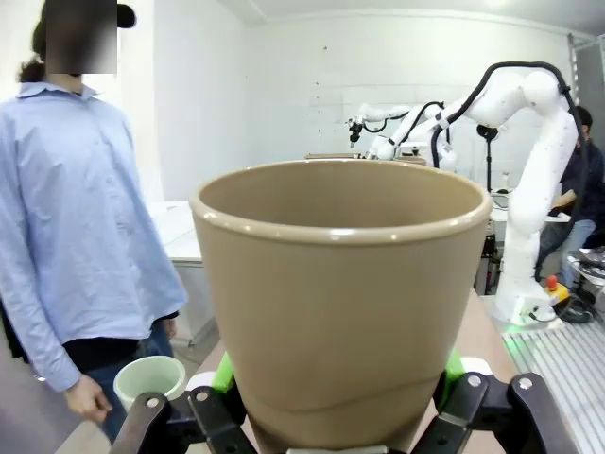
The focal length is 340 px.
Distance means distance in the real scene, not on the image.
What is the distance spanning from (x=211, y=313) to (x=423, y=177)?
256.1cm

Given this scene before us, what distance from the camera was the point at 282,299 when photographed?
62mm

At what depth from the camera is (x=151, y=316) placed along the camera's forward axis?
2.500 ft

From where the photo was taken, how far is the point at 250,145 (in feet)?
11.808

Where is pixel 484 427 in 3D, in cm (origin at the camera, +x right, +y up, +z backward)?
(5.3, -5.7, -8.0)

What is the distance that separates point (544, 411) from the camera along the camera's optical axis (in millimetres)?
65

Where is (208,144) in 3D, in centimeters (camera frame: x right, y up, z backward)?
(-77.1, 72.2, -264.1)

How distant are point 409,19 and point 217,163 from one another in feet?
8.447

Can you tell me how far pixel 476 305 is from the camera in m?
0.754

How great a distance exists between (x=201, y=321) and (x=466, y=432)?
8.168 feet

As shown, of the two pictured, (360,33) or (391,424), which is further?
(360,33)

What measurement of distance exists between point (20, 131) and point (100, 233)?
264 mm

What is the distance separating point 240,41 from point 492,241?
10.022 feet

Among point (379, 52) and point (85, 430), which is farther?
point (379, 52)

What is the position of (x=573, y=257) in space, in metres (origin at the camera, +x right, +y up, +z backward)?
(1.038, -0.093, -1.032)

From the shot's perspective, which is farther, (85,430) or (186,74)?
(186,74)

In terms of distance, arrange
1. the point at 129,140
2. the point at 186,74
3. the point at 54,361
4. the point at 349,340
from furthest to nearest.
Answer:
the point at 186,74, the point at 129,140, the point at 54,361, the point at 349,340

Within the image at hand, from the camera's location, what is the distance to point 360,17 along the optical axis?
3.178m

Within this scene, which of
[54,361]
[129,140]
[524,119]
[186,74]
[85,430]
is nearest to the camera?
[54,361]

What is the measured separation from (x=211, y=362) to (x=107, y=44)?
72.2 centimetres

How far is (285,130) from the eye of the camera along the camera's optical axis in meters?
3.639

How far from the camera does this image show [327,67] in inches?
133.60

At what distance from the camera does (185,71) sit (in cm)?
222.1
